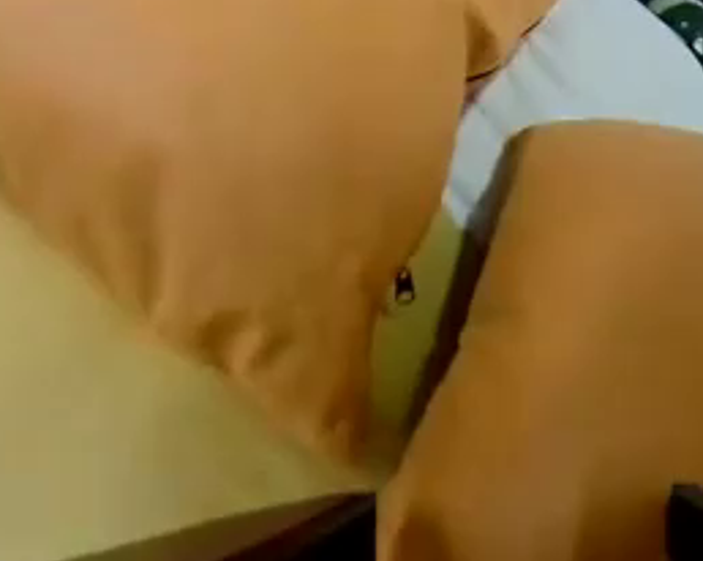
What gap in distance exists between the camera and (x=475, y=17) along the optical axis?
0.622 feet

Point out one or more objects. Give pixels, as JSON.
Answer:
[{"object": "pillow", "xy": [595, 393]}]

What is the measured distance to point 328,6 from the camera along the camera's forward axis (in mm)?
136

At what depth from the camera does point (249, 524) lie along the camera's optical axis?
6.9 cm

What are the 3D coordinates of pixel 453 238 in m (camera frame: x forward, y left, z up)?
(0.321, -0.078, 0.034)

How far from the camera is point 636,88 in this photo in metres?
0.303

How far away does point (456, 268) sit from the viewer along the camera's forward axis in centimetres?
31.3

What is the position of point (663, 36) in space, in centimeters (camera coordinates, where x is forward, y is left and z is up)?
(31.2, -30.2, 27.5)

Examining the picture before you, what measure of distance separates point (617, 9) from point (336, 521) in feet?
1.644

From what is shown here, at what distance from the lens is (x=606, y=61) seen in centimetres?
31.5

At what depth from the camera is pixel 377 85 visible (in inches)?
5.93

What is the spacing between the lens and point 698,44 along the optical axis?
1.642 feet
